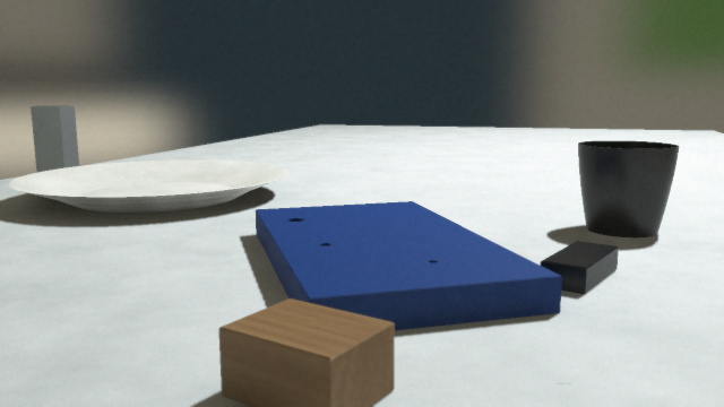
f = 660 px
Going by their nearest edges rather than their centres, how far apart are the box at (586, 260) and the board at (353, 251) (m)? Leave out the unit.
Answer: 0.012
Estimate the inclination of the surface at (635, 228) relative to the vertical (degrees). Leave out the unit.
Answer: 12
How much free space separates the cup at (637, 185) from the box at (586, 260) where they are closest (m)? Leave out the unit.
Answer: 0.085
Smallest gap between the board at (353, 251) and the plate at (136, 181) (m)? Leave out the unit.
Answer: 0.075
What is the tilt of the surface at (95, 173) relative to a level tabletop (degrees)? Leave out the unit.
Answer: 21
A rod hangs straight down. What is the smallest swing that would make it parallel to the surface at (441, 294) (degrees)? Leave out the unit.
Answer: 0
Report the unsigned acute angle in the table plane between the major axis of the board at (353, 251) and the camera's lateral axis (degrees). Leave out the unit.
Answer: 75
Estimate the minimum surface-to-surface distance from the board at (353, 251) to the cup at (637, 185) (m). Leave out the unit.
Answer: 0.115
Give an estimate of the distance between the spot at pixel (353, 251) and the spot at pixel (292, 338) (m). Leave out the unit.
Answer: 0.146
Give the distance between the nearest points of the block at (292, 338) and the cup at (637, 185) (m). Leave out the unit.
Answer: 0.291
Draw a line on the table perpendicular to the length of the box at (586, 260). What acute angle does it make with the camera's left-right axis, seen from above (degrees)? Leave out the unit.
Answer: 37
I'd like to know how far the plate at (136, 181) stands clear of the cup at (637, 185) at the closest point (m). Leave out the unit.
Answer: 0.266
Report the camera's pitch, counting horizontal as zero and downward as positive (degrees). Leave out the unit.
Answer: 10
